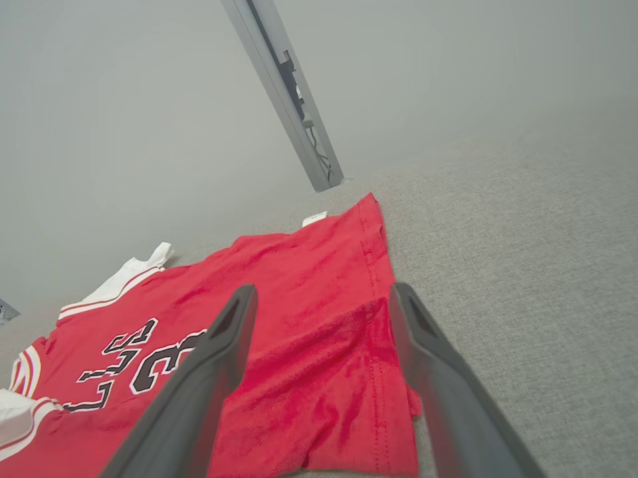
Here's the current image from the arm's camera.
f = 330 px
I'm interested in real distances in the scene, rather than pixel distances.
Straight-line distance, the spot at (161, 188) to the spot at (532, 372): 29 inches.
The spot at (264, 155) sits 27 inches from the camera.
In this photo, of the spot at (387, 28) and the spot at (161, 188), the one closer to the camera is the spot at (387, 28).
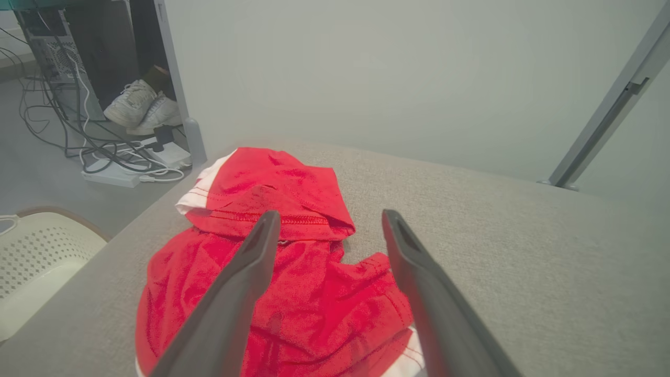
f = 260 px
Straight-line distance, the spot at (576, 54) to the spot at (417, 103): 12 inches.
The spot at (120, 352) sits 6 inches from the camera.
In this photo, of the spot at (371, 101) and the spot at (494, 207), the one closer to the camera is the spot at (494, 207).
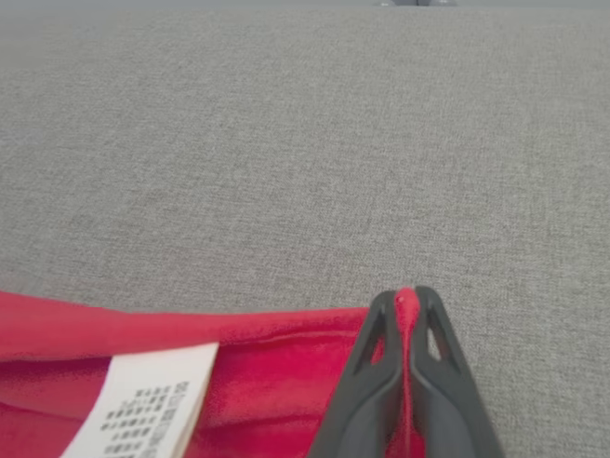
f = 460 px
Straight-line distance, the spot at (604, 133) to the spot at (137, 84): 10 inches.
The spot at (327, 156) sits 8 inches from the camera.
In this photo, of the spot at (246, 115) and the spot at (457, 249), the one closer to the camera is the spot at (457, 249).
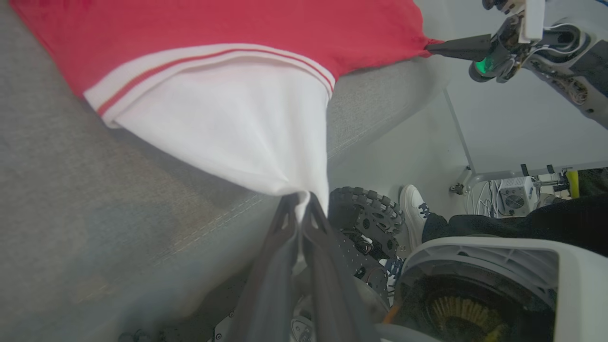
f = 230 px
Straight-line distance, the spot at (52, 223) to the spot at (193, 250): 3 inches.
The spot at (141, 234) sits 5 inches from the camera.
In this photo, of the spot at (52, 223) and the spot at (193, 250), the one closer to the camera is the spot at (52, 223).
